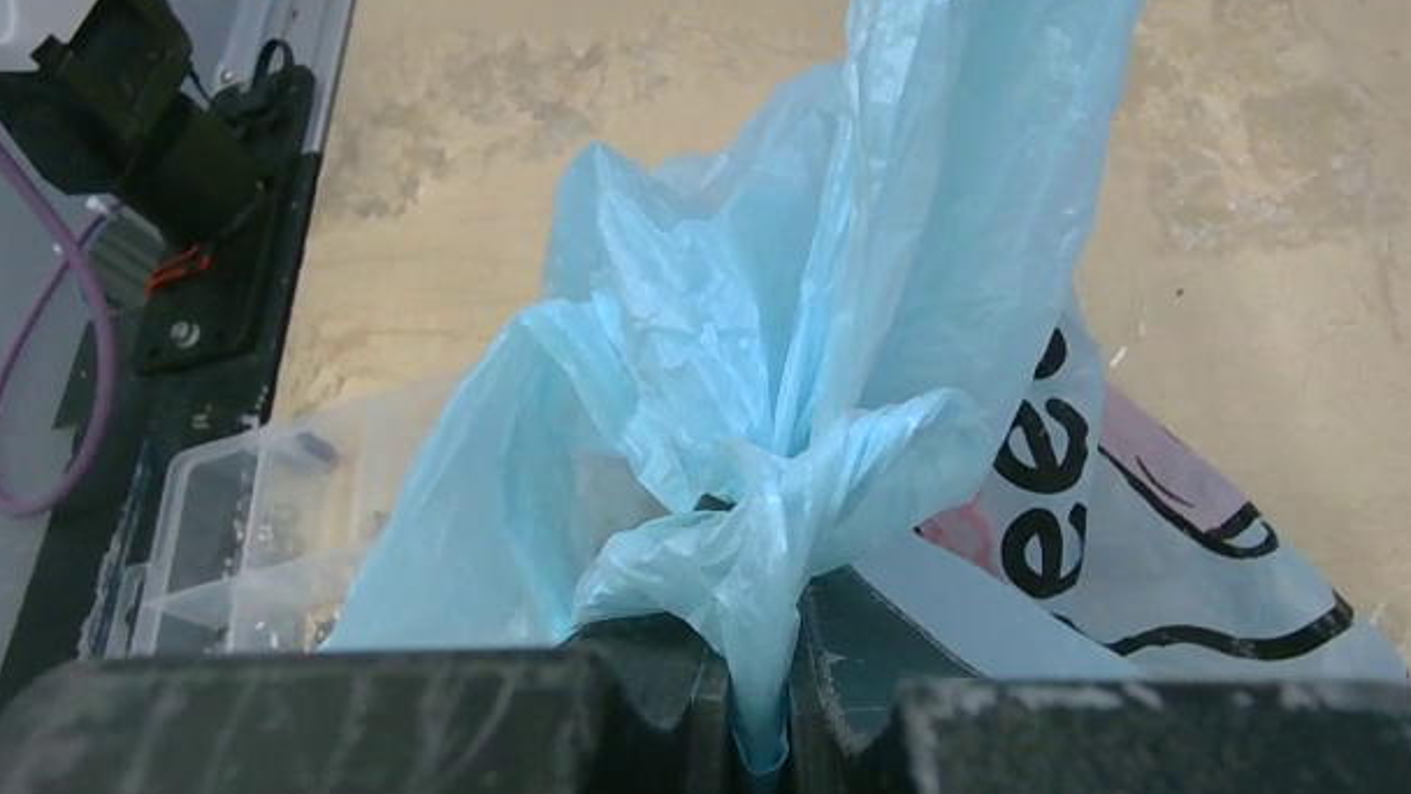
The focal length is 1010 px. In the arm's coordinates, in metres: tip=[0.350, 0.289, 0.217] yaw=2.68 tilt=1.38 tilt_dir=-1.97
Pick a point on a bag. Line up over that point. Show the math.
Bag: pixel (739, 405)
Going straight down, the gripper lands at: (762, 516)
Offset right in the picture ≈ 0.008 m (measured in the arm's xy plane; from this camera angle, the point appears left of the landing spot)
Offset up in the picture ≈ 0.000 m
Picture right, in the arm's axes = (cos(yaw), sin(yaw)) = (cos(2.68), sin(2.68)) = (-0.895, 0.445)
Picture up, in the arm's axes = (-sin(yaw), cos(yaw)) = (-0.445, -0.895)
Move = offset right × picture right + offset up × picture up = 0.008 × (-0.895, 0.445) + 0.000 × (-0.445, -0.895) = (-0.007, 0.004) m
New position = tip + move = (0.350, 0.289) + (-0.007, 0.004) = (0.343, 0.293) m
Distance to move = √((-0.007)² + 0.004²) = 0.008 m
Already lined up (within 0.02 m)? 0.008 < 0.02, so yes
